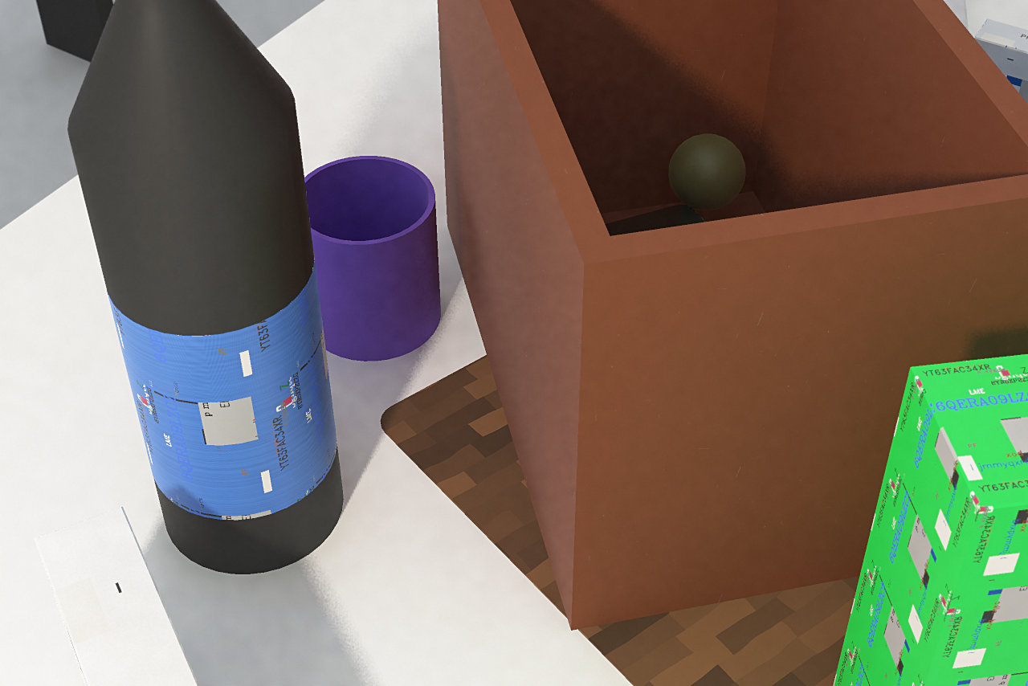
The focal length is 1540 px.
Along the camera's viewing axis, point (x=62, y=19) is 2.49 m out.
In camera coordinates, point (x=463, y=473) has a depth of 0.77 m.
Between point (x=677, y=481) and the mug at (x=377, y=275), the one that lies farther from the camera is the mug at (x=377, y=275).
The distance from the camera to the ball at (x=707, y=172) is 0.84 m.
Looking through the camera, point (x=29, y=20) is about 2.61 m away.
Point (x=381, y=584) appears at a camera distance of 0.72 m.
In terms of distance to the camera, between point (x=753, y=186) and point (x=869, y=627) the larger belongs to point (x=753, y=186).
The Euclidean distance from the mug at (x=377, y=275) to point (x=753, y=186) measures 0.26 m.
